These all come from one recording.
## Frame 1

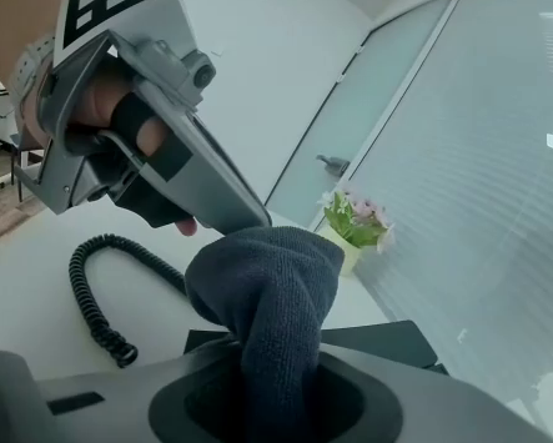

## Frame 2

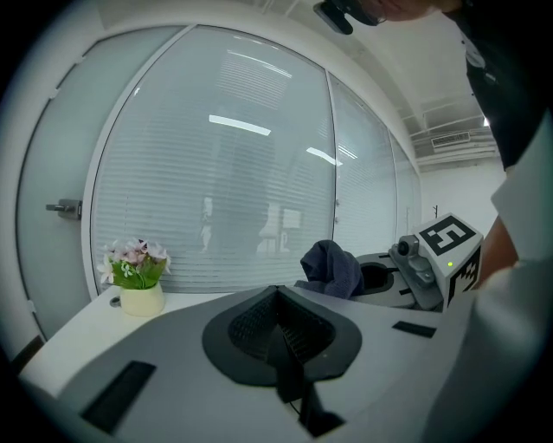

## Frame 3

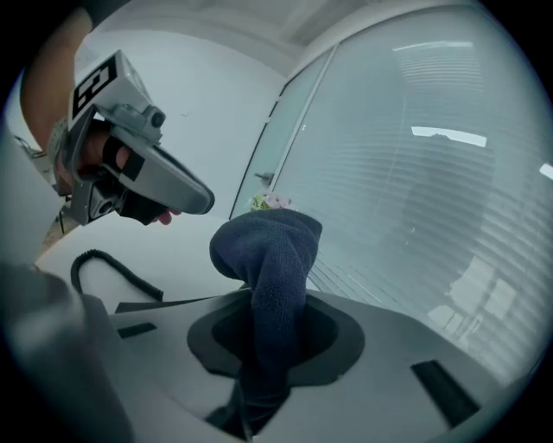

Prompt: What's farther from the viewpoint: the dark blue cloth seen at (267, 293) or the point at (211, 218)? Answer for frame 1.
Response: the point at (211, 218)

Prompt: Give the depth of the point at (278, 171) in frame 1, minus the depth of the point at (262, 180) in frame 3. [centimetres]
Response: 73.4 cm

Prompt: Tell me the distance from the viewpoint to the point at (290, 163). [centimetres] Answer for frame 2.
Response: 53.5 cm

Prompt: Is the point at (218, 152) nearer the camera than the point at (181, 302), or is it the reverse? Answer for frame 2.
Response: the point at (181, 302)

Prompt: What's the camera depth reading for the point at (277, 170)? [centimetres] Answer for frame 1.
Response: 157.2 cm

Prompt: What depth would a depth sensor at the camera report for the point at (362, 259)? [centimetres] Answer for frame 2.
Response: 16.5 cm

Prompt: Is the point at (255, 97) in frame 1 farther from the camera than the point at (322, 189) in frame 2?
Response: yep

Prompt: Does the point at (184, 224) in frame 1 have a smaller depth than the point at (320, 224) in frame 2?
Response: yep

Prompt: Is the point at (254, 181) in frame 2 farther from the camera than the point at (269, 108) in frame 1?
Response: nope

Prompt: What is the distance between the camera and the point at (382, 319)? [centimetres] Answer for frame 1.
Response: 33.3 cm

